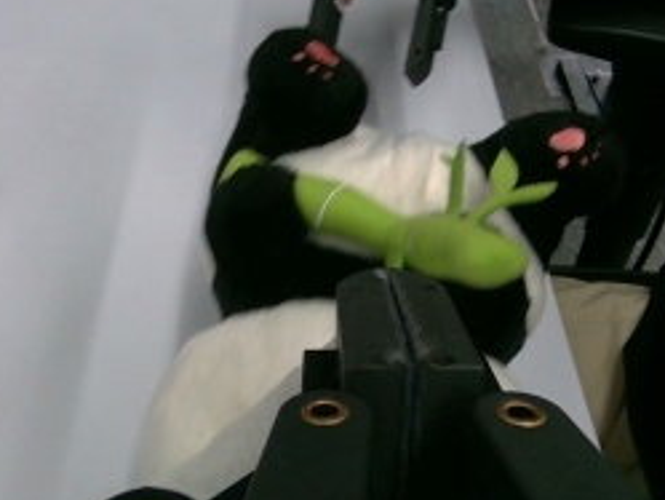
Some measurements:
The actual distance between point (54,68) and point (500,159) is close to 12.7 in.
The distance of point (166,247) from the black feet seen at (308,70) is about 5.7 in.
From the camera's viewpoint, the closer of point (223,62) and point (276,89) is point (276,89).
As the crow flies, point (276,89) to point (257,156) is 1.0 in.
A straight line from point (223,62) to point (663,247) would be 43.0 in long.
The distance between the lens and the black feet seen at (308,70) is 8.8 in.
